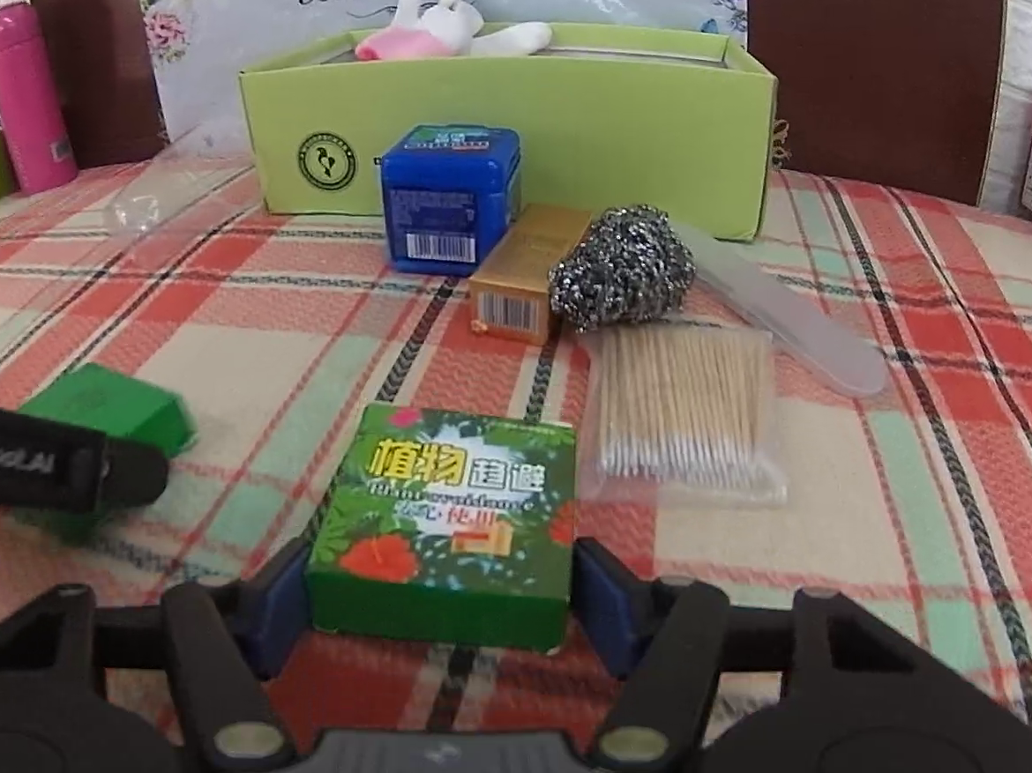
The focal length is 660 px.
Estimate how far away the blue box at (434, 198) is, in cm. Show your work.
True span ≈ 5.7 cm
Opposite edges: (382, 195), (516, 203)
Span in the image = √((516 − 382)² + (203 − 195)²) = 134 px
Depth = focal length × true span / span in the image = 660 × 5.7 / 134 = 28.1 cm
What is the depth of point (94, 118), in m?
0.54
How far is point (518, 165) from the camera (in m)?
0.29
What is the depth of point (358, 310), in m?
0.27
